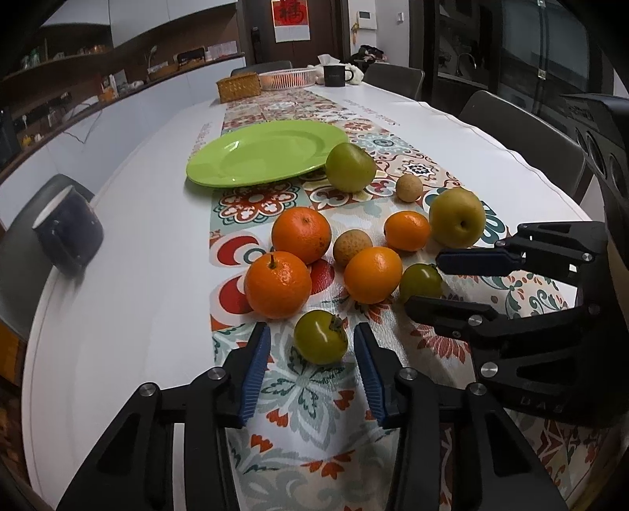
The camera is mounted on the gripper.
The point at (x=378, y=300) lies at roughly 13.8 centimetres from the camera.
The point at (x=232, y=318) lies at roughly 14.9 centimetres from the camera.
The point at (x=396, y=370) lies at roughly 7.9 centimetres from the camera.
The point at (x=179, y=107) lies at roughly 137.2 centimetres from the camera.
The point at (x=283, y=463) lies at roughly 9.2 centimetres from the camera.
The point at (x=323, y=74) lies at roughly 72.6 centimetres from the camera.
